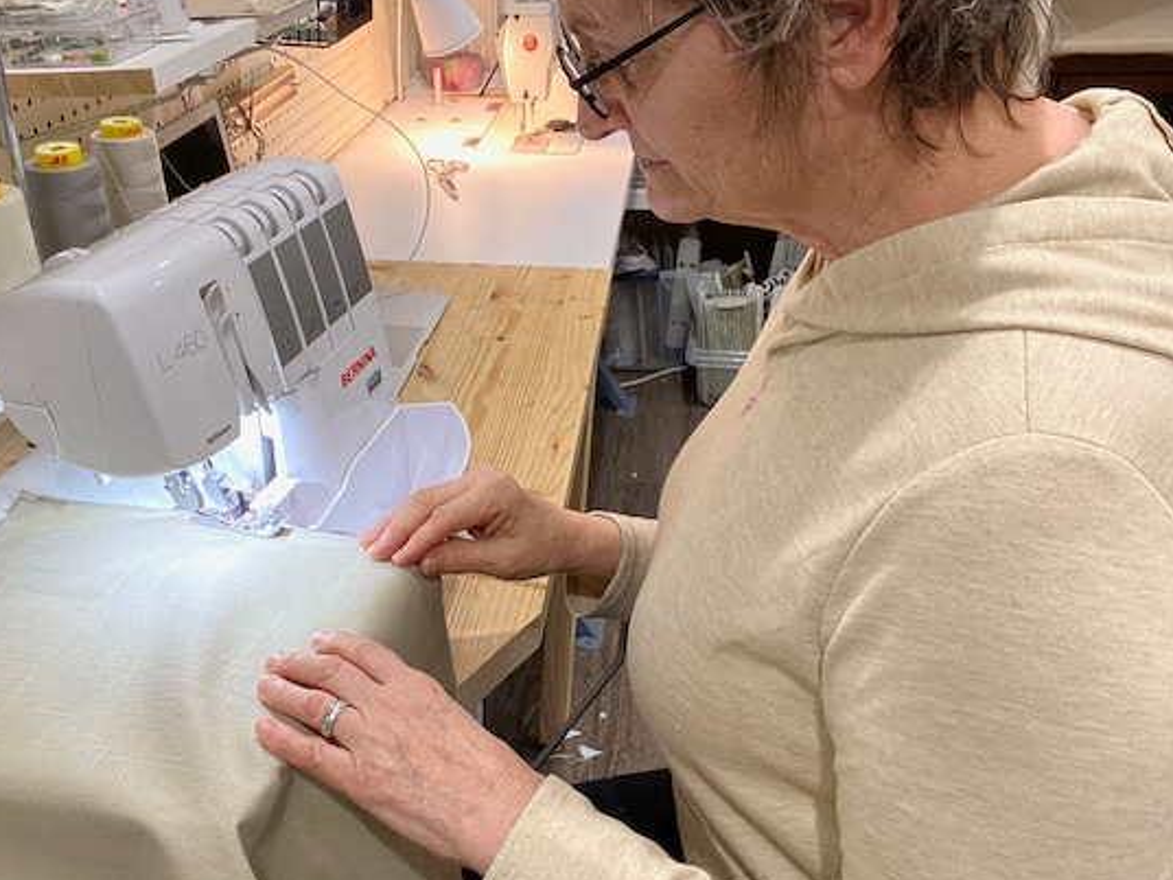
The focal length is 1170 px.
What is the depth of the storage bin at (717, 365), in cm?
319.5
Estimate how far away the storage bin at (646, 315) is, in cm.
342.8
